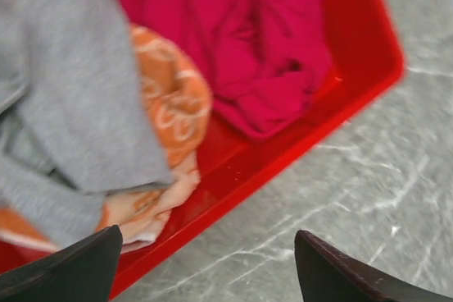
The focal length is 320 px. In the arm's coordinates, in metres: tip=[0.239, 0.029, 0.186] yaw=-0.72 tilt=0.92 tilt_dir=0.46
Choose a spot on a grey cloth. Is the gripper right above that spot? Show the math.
Grey cloth: at (57, 135)
Where the gripper would land: (144, 211)
Offset right in the picture: about -0.062 m
Offset up in the picture: about 0.053 m
Picture right, in the arm's axes = (cos(yaw), sin(yaw)) = (cos(-0.72), sin(-0.72)) = (0.752, -0.659)
Picture up, in the arm's axes = (-sin(yaw), cos(yaw)) = (0.659, 0.752)
Move = offset right * picture right + offset up * picture up = -0.062 * (0.752, -0.659) + 0.053 * (0.659, 0.752) = (-0.012, 0.081) m
New position = tip + move = (0.239, 0.029) + (-0.012, 0.081) = (0.227, 0.110) m
Length of the move = sqrt((-0.012)^2 + 0.081^2) = 0.082 m
Lined up (within 0.02 m)? 0.082 >= 0.02, so no
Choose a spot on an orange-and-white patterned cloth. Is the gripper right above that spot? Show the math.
Orange-and-white patterned cloth: at (175, 92)
Where the gripper would land: (144, 211)
Offset right in the picture: about 0.032 m
Offset up in the picture: about 0.104 m
Picture right, in the arm's axes = (cos(yaw), sin(yaw)) = (cos(-0.72), sin(-0.72)) = (0.752, -0.659)
Picture up, in the arm's axes = (-sin(yaw), cos(yaw)) = (0.659, 0.752)
Move = offset right * picture right + offset up * picture up = 0.032 * (0.752, -0.659) + 0.104 * (0.659, 0.752) = (0.093, 0.057) m
New position = tip + move = (0.239, 0.029) + (0.093, 0.057) = (0.332, 0.086) m
Length of the move = sqrt(0.093^2 + 0.057^2) = 0.109 m
Lined up (within 0.02 m)? 0.109 >= 0.02, so no
